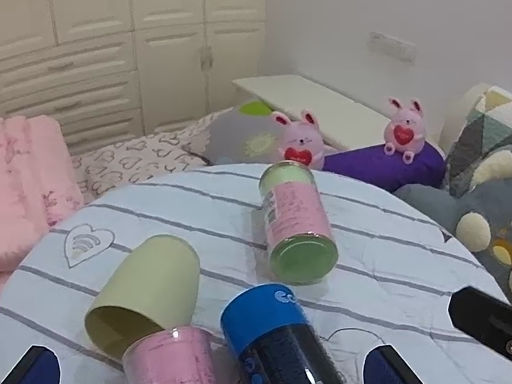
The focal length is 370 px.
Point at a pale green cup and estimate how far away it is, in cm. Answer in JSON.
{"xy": [149, 296], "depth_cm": 26.4}
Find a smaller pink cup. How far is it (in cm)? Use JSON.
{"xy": [168, 366], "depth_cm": 22.9}
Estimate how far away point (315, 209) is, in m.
0.350
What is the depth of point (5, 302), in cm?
34.4
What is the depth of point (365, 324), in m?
0.315
